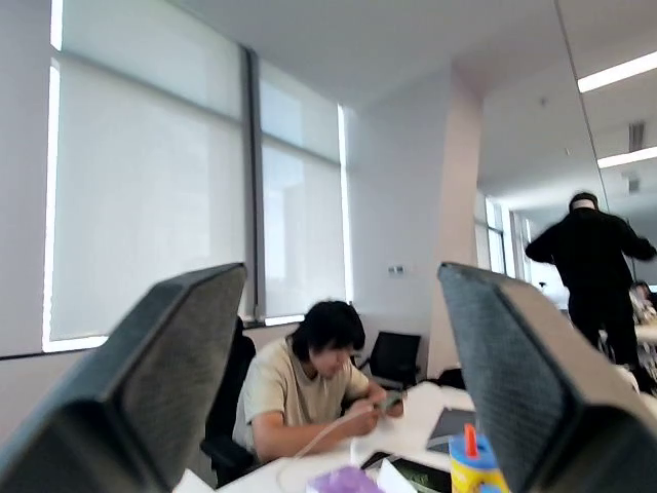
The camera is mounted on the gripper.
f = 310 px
Q1. how far away is the spot at pixel (471, 386) from the camera in this shot
Answer in mm. Tell me briefly.
A1. Close to 80 millimetres.

Q2. Estimate how far the spot at pixel (535, 477) lies from the spot at pixel (508, 321) in the physical scene. Answer in mm. Tell me briefly.
A2. Approximately 29 millimetres.

Q3. Range to the spot at pixel (535, 477)? Answer in mm. Tell me briefly.
A3. Roughly 58 millimetres from the viewpoint.

Q4. Tell me whether the spot at pixel (349, 459) is closer to the camera than the spot at pixel (170, 339).
A4. no

Q5. How far away does the spot at pixel (508, 321) sit from the point where this was shot? Answer in mm. Answer in a sentence.
A5. Its depth is about 64 millimetres.

Q6. Which lies at a shorter distance from the camera: the spot at pixel (215, 338) or the spot at pixel (116, 433)? Answer in a sentence.
A6. The spot at pixel (116, 433) sits closer.

Q7. Distance of the spot at pixel (170, 339) relative to the spot at pixel (116, 433)? Answer in mm. Tell me briefly.
A7. About 18 millimetres, straight-line.

